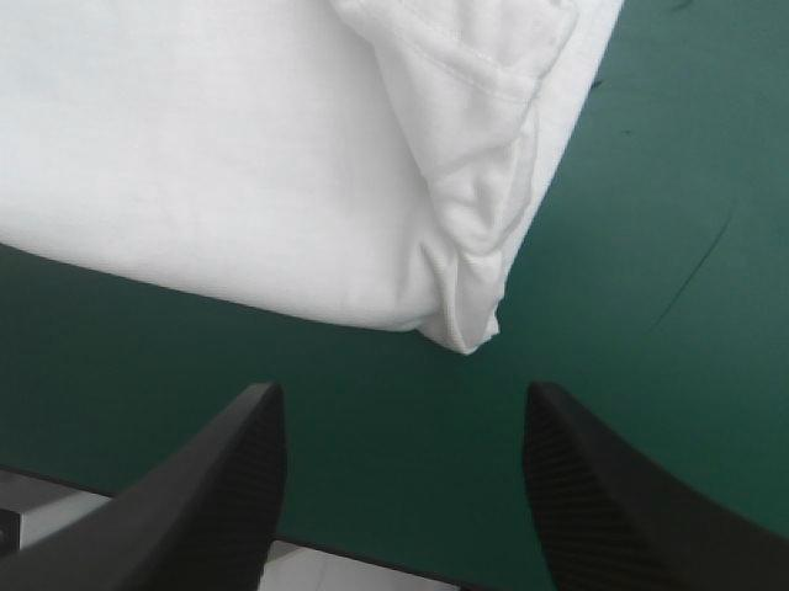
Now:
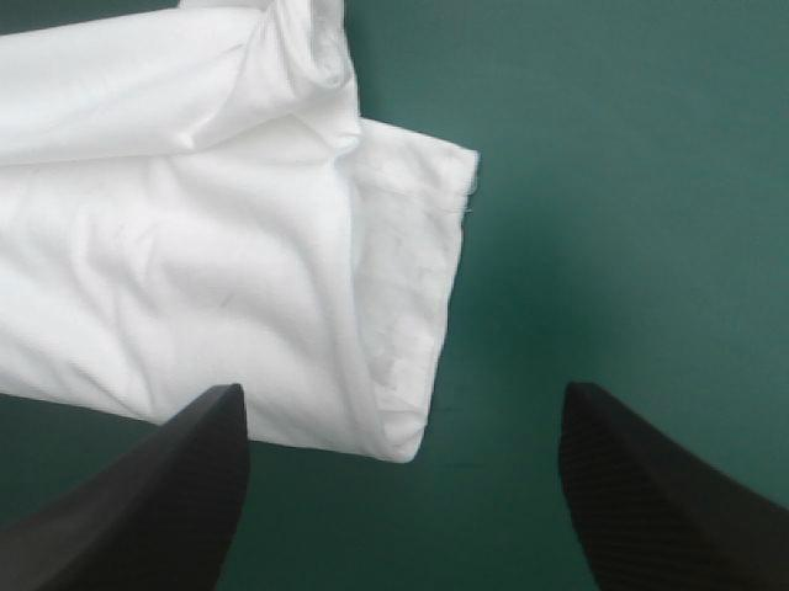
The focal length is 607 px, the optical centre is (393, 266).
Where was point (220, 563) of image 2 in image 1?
on the gripper
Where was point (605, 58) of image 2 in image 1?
out of view
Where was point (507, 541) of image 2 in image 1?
out of view
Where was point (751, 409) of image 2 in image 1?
out of view
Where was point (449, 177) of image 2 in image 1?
out of view
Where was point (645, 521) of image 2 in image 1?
on the gripper
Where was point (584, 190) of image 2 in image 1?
out of view
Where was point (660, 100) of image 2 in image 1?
out of view
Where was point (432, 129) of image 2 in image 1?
out of view
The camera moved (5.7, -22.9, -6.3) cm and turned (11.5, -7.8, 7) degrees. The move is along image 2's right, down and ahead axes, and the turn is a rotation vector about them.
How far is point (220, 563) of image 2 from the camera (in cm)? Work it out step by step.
Same point in image 1: it moves with the camera, so can't triangulate
Depth ~ 10.7 cm
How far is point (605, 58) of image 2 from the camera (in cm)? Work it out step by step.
Same point in image 1: out of view, so can't triangulate
Depth ~ 21.8 cm
